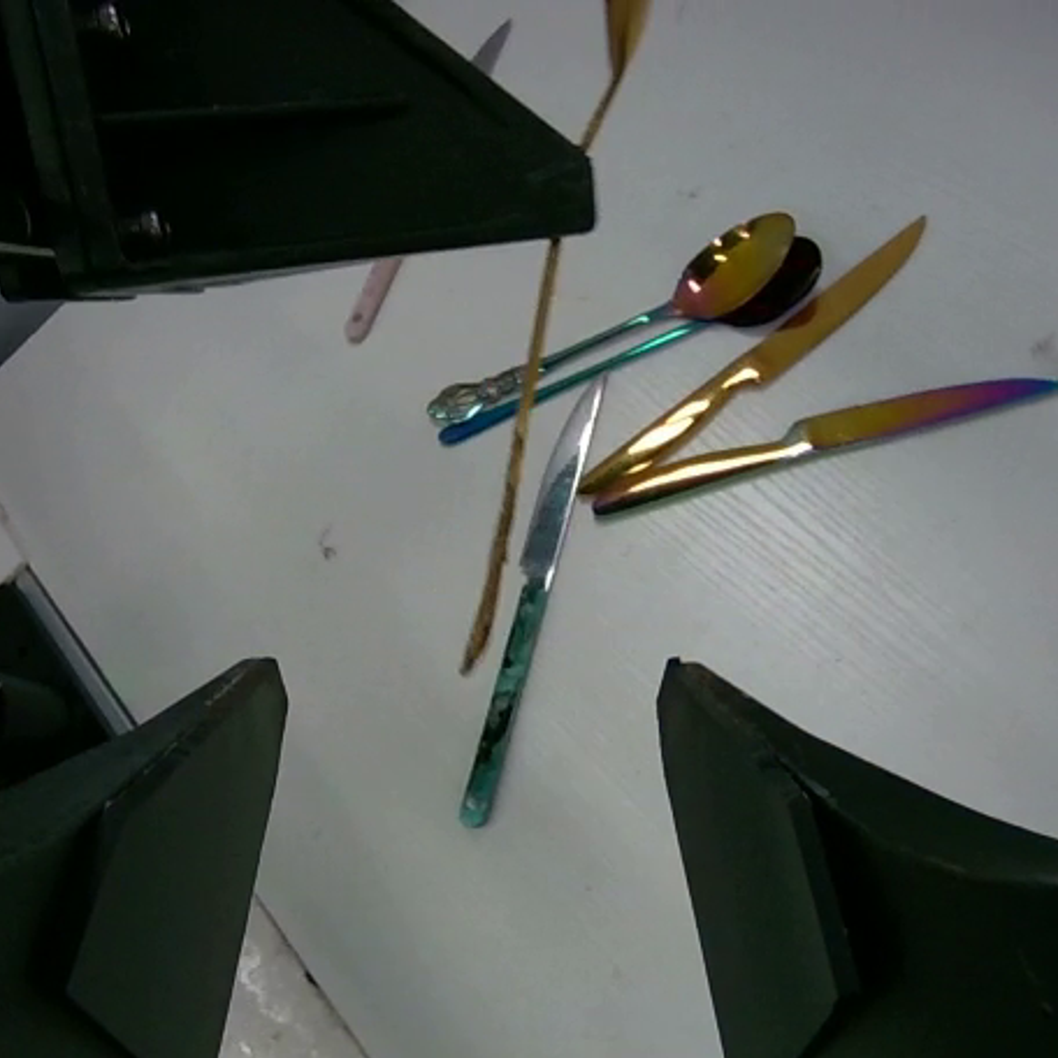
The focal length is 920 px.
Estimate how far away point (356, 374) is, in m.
0.517
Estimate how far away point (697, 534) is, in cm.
42.9
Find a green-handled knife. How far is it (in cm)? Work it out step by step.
Location: (569, 458)
Opposite edges: (468, 824), (583, 396)
Span in the image = sqrt((583 - 468)**2 + (824 - 396)**2) = 443 px
Physical span ~ 21.8 cm
Depth = focal length * physical span / span in the image = 920 * 21.8 / 443 = 45.3 cm
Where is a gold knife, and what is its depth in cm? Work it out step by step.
Location: (806, 330)
Opposite edges: (592, 494), (917, 243)
Span in the image = sqrt((917 - 592)**2 + (494 - 243)**2) = 411 px
Physical span ~ 20.0 cm
Depth = focal length * physical span / span in the image = 920 * 20.0 / 411 = 44.8 cm
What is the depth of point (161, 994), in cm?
9.6
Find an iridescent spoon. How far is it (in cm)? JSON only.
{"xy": [743, 256], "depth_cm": 44.3}
